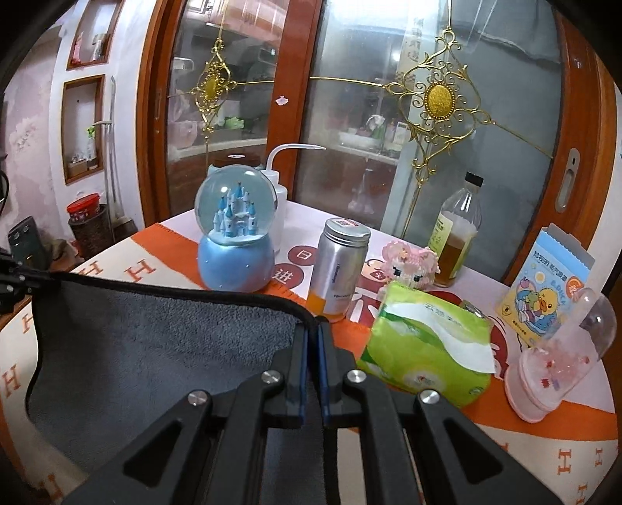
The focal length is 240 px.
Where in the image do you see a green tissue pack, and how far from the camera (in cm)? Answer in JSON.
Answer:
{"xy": [427, 342], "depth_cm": 18.5}

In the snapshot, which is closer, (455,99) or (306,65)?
(455,99)

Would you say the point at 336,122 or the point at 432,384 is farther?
the point at 336,122

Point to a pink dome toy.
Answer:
[559, 365]

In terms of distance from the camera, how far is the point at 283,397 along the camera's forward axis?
0.068m

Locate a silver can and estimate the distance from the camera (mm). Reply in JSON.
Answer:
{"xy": [340, 268], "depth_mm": 245}

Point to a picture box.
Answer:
[552, 283]

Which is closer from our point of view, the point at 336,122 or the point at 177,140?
the point at 336,122

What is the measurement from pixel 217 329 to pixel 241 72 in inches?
30.18

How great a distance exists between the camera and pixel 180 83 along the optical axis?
628 millimetres

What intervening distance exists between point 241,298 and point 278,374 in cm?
6.8

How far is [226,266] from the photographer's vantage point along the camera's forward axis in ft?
0.848

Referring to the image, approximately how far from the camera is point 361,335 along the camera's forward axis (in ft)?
0.882

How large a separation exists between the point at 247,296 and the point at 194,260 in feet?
0.835

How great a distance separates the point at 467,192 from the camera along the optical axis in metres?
0.302

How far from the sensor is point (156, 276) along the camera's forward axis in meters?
0.293

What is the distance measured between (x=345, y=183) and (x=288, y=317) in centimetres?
50.8

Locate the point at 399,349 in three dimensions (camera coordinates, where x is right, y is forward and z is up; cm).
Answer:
(7.6, 19.0, -7.2)

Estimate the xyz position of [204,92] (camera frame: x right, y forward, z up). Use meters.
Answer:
(-0.377, 0.603, 0.612)

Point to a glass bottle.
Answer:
(458, 233)

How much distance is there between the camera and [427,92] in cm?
35.4

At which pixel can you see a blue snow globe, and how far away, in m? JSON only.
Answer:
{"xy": [233, 248], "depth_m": 0.256}

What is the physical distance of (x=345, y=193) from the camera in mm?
578
